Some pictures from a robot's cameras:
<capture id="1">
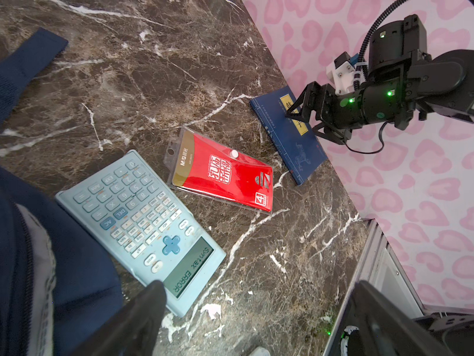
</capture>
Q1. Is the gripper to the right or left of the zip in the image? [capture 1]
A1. Right.

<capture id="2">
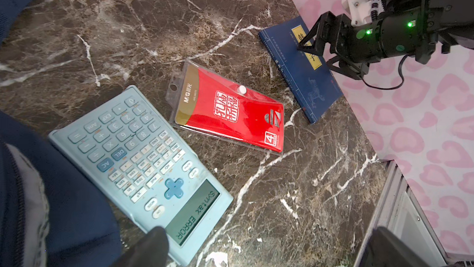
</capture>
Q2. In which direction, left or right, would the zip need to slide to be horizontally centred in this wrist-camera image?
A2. Right.

